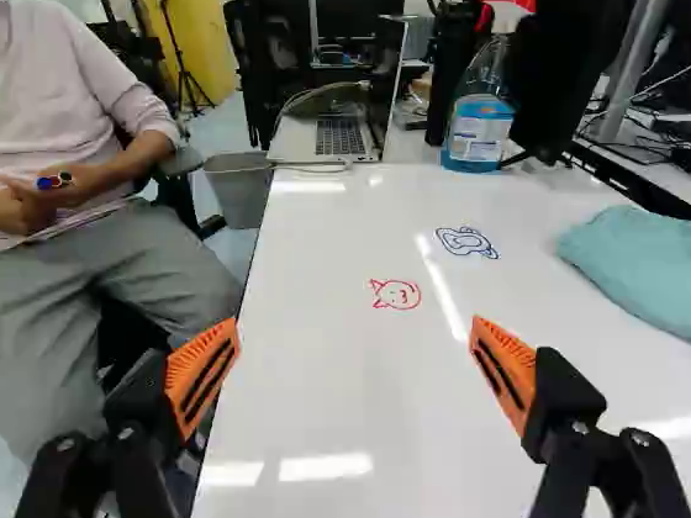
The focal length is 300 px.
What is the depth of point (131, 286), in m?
0.603
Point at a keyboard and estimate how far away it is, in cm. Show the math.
Location: (338, 137)
Edge pixels: (317, 136), (360, 136)
Apparent size = 360 - 317 = 43 px
Actual size ~ 9.7 cm
Depth = focal length * actual size / apparent size = 300 * 9.7 / 43 = 67.7 cm
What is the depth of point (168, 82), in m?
3.264
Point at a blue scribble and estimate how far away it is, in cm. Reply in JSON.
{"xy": [462, 242], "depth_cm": 38.7}
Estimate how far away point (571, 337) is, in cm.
27.2
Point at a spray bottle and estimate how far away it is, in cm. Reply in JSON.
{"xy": [481, 120], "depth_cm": 50.1}
